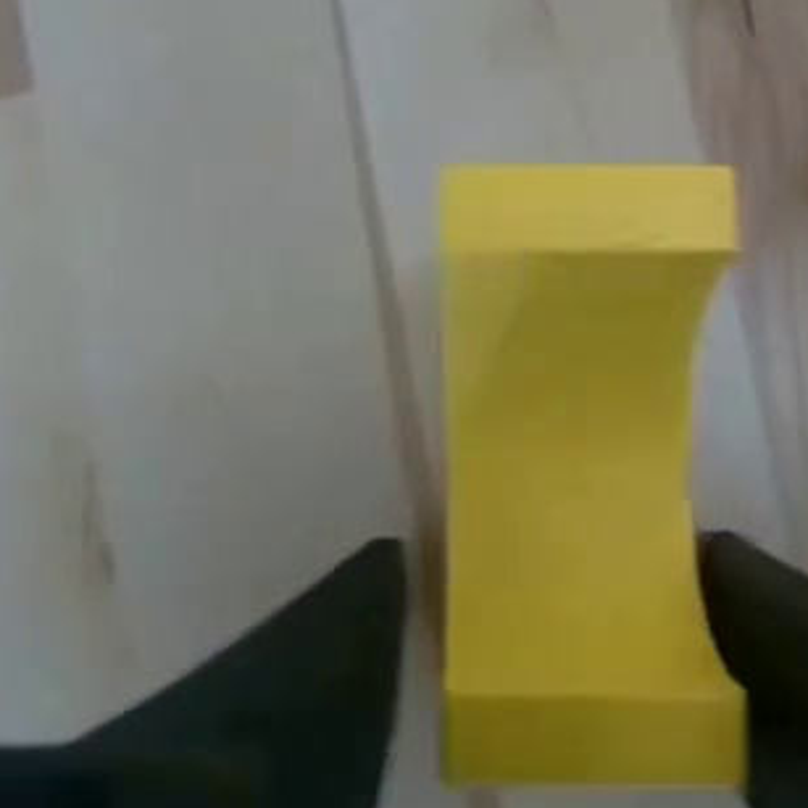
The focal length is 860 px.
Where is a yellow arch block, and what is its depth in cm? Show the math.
Position in the image: (593, 698)
Edge pixels: (591, 169), (595, 782)
Apparent size = sqrt((595 - 591)^2 + (782 - 169)^2) = 613 px
Actual size ≈ 5.9 cm
Depth = focal length * actual size / apparent size = 860 * 5.9 / 613 = 8.3 cm
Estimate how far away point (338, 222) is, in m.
0.110
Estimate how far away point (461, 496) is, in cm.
9.0
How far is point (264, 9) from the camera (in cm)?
11.1
